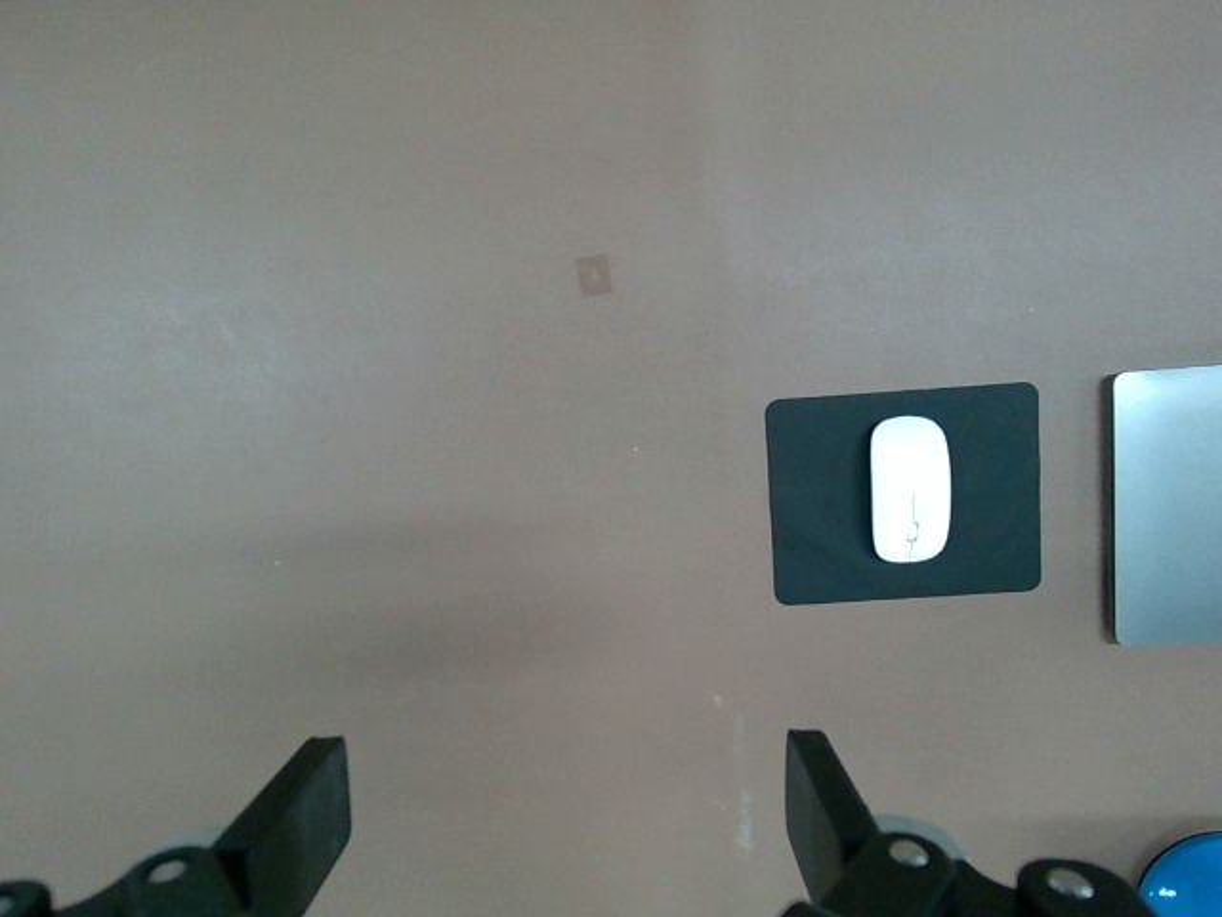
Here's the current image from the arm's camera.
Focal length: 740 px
Could you tell me how long the mouse at pixel (x=909, y=457) is in the real world? Use inches. Round it. Don't use digits.

four inches

